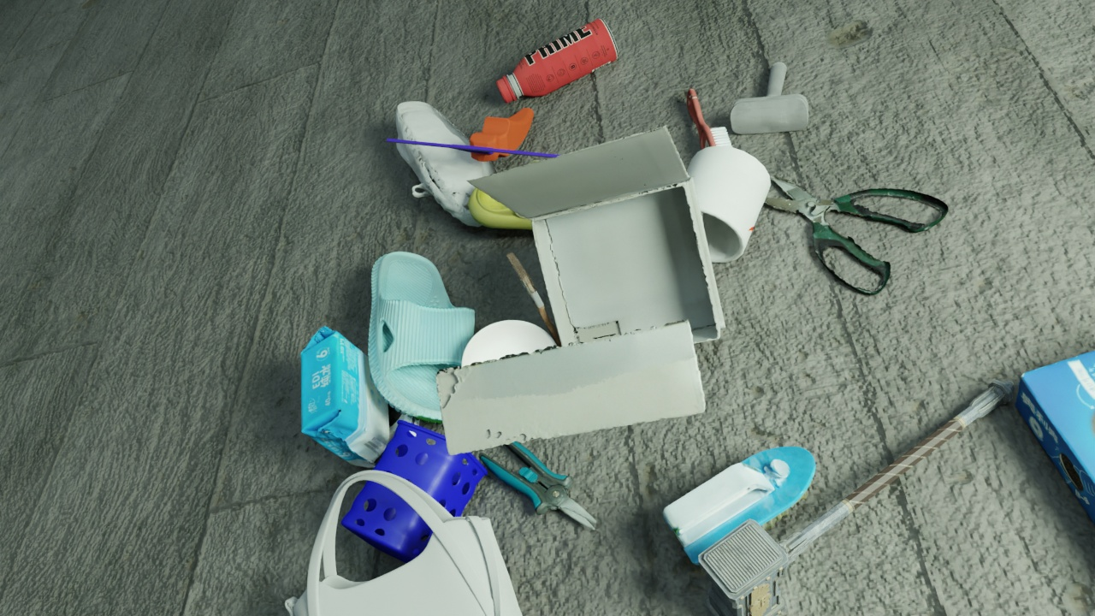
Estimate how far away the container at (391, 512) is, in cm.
76.9
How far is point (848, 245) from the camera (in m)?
0.835
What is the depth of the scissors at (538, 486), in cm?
76.9
